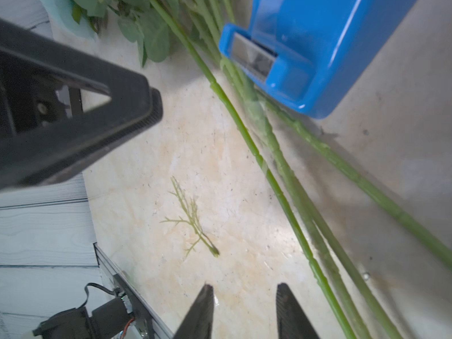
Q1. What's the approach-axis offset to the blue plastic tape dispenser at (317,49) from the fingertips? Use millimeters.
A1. 17

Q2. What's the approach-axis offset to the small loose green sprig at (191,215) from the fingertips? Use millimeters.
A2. 102

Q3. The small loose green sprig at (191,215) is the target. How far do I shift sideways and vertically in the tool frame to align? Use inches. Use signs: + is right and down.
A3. (-2.4, 1.6)

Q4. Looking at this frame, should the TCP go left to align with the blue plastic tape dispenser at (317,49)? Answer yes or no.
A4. No.

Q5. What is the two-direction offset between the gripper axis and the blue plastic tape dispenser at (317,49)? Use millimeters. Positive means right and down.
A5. (24, -94)

